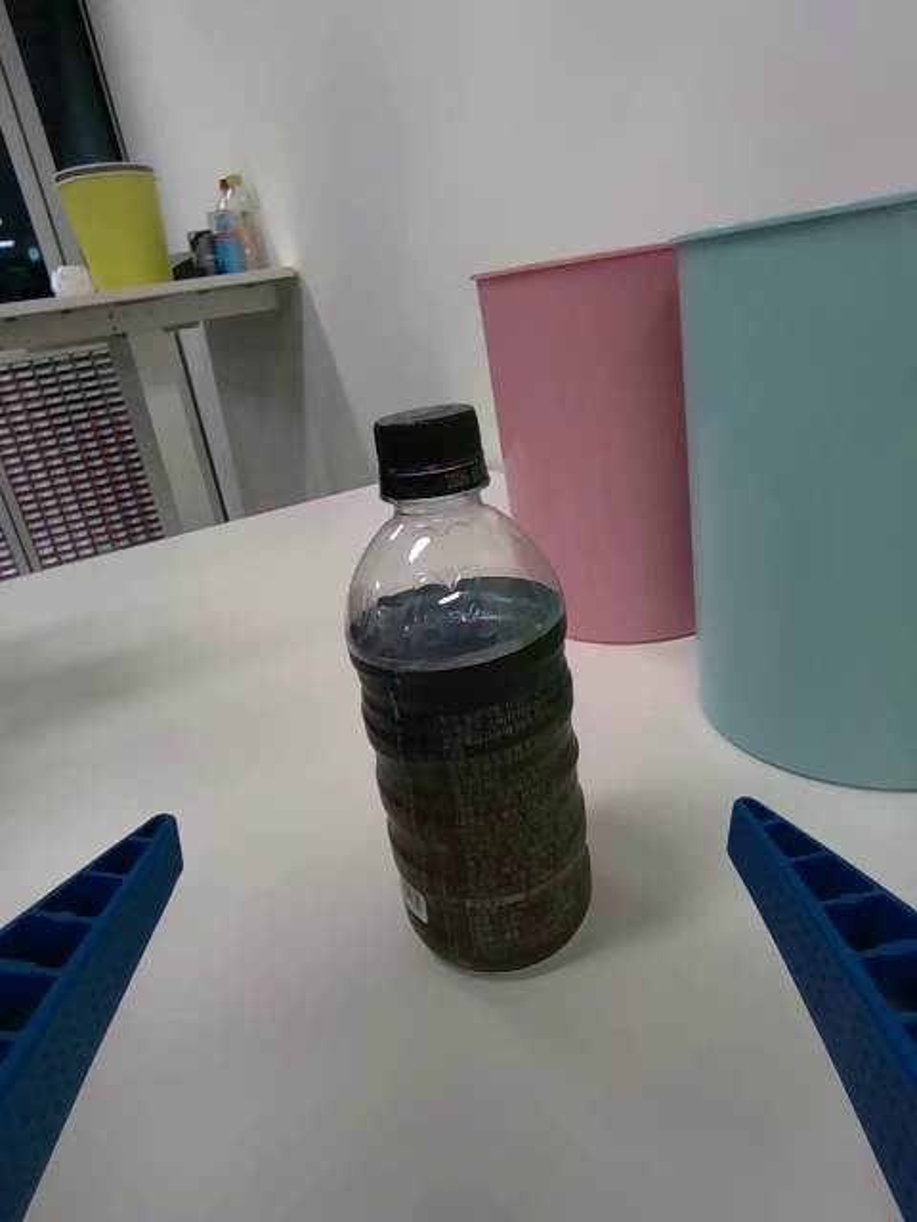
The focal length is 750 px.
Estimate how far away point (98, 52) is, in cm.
292.1
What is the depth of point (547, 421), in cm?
42.3
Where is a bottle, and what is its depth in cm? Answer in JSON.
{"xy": [467, 709], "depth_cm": 21.2}
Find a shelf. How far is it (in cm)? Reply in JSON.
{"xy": [144, 306], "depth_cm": 141.9}
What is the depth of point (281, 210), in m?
1.46
